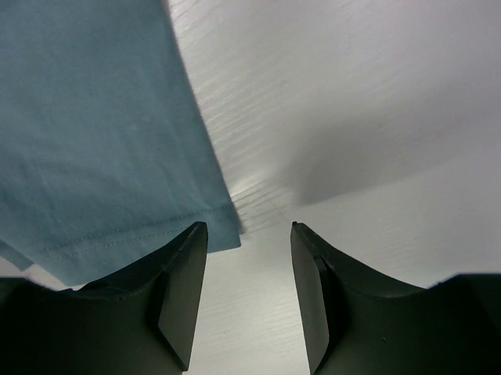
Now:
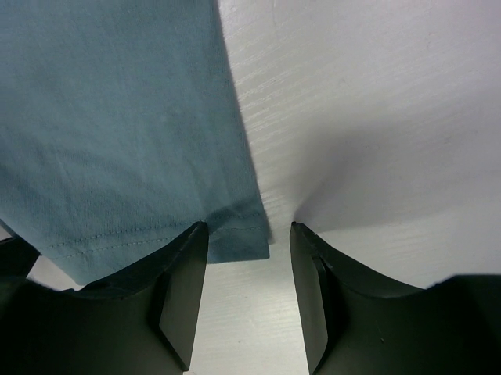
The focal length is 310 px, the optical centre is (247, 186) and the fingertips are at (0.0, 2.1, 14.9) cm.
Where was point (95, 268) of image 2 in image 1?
[81, 269]
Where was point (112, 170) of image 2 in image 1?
[91, 178]
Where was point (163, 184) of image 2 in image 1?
[139, 187]
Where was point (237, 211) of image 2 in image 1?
[207, 205]
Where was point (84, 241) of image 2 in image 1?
[69, 245]
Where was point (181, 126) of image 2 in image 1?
[150, 132]
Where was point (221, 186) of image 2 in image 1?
[191, 183]
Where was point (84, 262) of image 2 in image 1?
[70, 264]
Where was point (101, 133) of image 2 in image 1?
[78, 145]
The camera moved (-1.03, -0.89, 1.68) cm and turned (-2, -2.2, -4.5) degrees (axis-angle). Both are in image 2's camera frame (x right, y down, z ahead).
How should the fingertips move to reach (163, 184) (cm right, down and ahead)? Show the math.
Same point in image 1: (139, 187)
Lens distortion: small
Without the rotation = (139, 187) rotated by (2, 2.2, 4.5) degrees = (153, 168)
Parallax in y = 168 - 184 = -16 px
Pixels from centre = 168 - 186 = -18 px
Depth = (focal length * move down - pixels from centre * move ahead) / parallax = (310 * (-0.89) - (-18) * 1.68) / (-16) = (-275.9 - (-30.24)) / (-16) = -245.66 / (-16) = 15.4 cm
Right of the camera = (x - centre x) * depth / focal length = (163 - 247) * 15.4 / 310 = -4.2 cm
Down from the camera = (y - centre y) * depth / focal length = (184 - 186) * 15.4 / 310 = -0.1 cm
From the fingertips = (right, down, depth) - fingertips = (-4.2, -0.1, 15.4) - (0.0, 2.1, 14.9) = (-4.2, -2.2, 0.5) cm
Between the fingers? no
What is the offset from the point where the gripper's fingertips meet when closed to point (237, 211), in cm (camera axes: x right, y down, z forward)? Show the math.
Same point in image 1: (207, 205)
Lens distortion: small
Without the rotation = (207, 205) rotated by (2, 2.2, 4.5) degrees = (218, 191)
Parallax in y = 191 - 211 = -20 px
Pixels from centre = 191 - 186 = 5 px
Depth = (focal length * move down - pixels from centre * move ahead) / parallax = (310 * (-0.89) - 5 * 1.68) / (-20) = (-275.9 - 8.4) / (-20) = -284.3 / (-20) = 14.2 cm
Right of the camera = (x - centre x) * depth / focal length = (237 - 247) * 14.2 / 310 = -0.5 cm
Down from the camera = (y - centre y) * depth / focal length = (211 - 186) * 14.2 / 310 = 1.1 cm
From the fingertips = (right, down, depth) - fingertips = (-0.5, 1.1, 14.2) - (0.0, 2.1, 14.9) = (-0.5, -1.0, -0.7) cm
Between the fingers? maybe
